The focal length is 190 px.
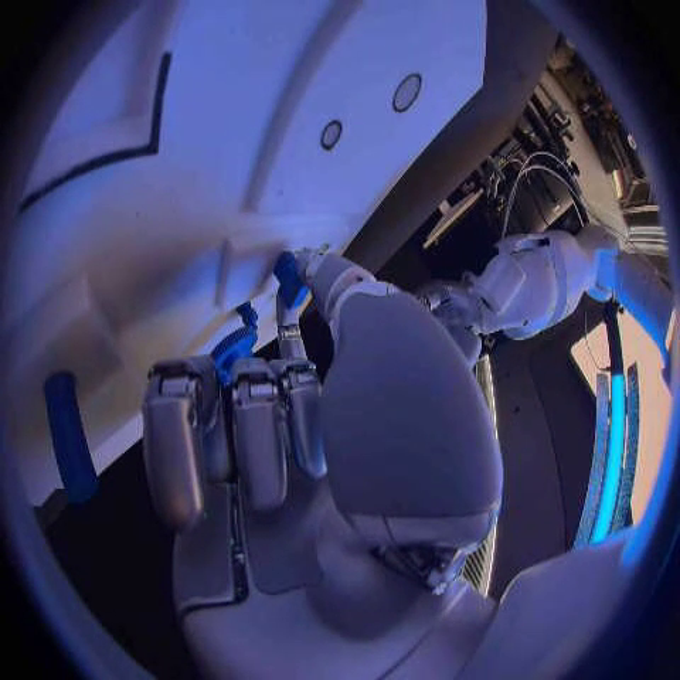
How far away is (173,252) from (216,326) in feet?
0.281

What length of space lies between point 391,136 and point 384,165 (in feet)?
0.082

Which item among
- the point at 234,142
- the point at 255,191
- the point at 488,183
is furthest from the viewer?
the point at 488,183

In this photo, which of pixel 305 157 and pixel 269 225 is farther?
pixel 269 225

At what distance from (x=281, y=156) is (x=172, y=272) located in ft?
0.209

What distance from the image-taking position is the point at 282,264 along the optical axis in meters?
0.124

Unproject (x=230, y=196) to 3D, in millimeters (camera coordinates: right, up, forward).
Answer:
(-43, 47, 63)

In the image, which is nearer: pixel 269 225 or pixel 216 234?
pixel 216 234

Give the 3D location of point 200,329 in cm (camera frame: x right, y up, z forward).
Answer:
(-9.9, 0.6, 12.1)

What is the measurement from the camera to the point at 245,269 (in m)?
0.107

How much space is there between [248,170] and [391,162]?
114 mm

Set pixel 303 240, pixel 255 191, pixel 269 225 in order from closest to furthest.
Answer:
pixel 255 191, pixel 269 225, pixel 303 240

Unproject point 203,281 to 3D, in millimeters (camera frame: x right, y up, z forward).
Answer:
(-73, 26, 90)

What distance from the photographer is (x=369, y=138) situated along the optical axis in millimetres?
84

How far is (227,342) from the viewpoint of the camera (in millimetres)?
165

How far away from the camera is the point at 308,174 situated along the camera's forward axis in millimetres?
81

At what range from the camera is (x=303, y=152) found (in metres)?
0.067

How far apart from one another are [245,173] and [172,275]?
50 mm

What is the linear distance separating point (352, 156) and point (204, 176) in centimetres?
7.9

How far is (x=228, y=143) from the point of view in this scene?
46 millimetres

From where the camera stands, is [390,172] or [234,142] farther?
[390,172]

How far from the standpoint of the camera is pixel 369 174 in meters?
0.117

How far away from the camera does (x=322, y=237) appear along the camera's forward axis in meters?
0.149
